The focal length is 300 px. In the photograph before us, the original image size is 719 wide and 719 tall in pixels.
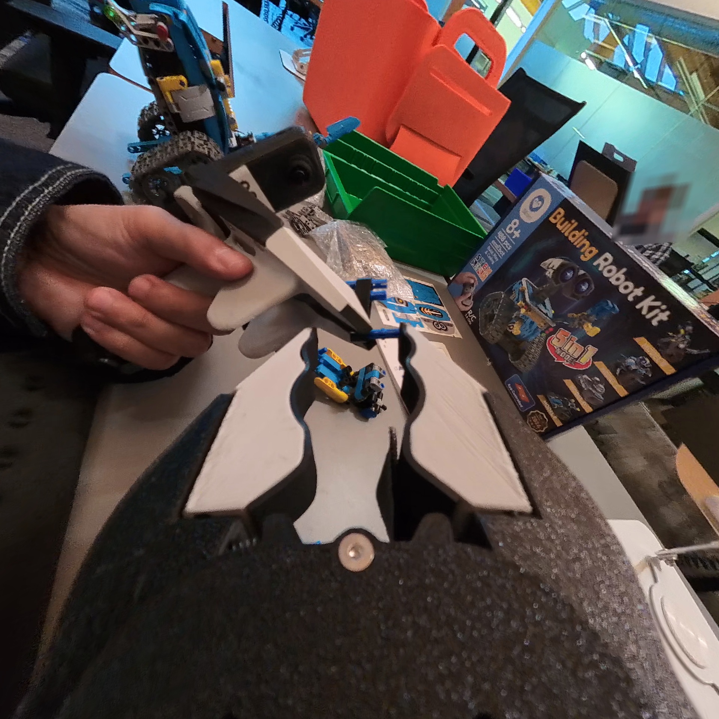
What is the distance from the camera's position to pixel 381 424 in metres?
0.31

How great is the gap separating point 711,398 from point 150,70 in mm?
634

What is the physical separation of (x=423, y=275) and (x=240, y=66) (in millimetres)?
724

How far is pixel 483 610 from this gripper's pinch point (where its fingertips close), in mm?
121

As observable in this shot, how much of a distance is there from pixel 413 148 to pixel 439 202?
127mm

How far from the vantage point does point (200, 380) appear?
241 millimetres

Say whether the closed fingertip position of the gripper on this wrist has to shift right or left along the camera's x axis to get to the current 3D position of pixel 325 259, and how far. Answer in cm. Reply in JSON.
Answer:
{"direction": "left", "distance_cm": 4.8}

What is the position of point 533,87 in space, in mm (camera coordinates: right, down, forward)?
(622, -969, 1076)

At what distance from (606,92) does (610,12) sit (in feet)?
3.74

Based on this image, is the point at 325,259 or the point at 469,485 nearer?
the point at 469,485

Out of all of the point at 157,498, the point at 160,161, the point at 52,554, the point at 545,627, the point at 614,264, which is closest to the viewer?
the point at 545,627

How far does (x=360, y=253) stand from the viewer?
40.6 centimetres

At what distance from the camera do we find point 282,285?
0.480ft

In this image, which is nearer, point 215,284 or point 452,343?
point 215,284

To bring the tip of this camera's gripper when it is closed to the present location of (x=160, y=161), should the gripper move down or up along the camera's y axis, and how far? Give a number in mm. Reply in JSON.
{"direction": "up", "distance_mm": 170}

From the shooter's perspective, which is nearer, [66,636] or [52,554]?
[66,636]

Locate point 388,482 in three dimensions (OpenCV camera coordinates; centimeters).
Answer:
(2.6, 11.2, 27.4)

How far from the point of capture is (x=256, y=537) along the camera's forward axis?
0.07 meters

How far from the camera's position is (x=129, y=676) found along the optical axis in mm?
39

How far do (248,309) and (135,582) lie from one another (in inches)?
4.39

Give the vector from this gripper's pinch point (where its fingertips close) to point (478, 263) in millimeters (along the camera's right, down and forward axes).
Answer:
(211, -154, 378)

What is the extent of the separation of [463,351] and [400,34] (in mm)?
515

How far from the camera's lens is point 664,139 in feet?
10.33

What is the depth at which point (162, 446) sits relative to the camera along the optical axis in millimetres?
202

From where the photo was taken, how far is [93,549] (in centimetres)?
5.6

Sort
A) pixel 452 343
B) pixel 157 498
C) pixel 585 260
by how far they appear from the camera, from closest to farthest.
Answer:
pixel 157 498 → pixel 585 260 → pixel 452 343

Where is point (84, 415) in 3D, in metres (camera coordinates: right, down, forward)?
(-0.166, 0.034, 0.183)
